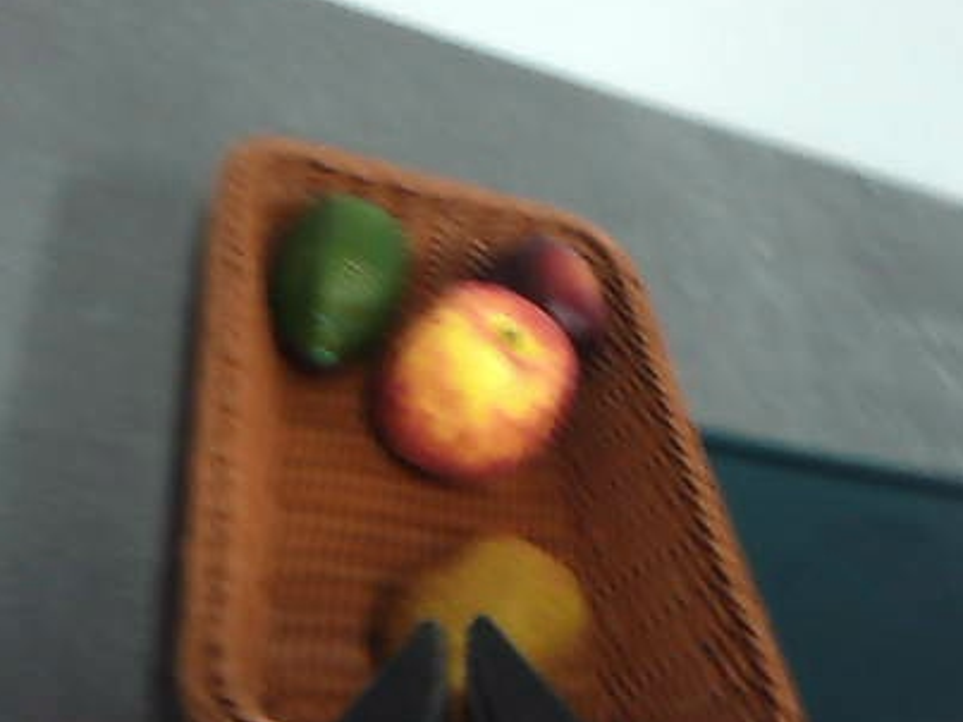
left/right shift for the apple located at (x=481, y=381) (cm; positive means right) = 0.7
end effector approach distance the apple located at (x=481, y=381) (cm) = 26.1
